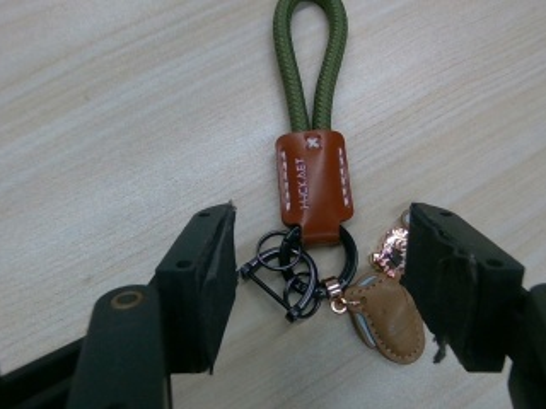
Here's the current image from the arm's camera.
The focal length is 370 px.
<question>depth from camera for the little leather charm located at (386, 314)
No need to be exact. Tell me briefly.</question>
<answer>Its depth is about 0.13 m.</answer>
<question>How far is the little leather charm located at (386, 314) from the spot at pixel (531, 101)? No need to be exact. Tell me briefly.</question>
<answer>Around 0.11 m, point to point.</answer>
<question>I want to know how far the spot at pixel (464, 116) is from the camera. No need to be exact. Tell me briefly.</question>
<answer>Around 0.15 m.</answer>
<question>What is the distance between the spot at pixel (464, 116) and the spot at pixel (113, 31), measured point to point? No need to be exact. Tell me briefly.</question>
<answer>They're about 0.14 m apart.</answer>
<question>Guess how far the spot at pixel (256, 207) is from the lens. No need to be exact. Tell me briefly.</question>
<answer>It's about 0.14 m away.</answer>
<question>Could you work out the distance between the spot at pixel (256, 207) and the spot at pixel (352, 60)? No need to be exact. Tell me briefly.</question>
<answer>It's about 0.07 m.</answer>
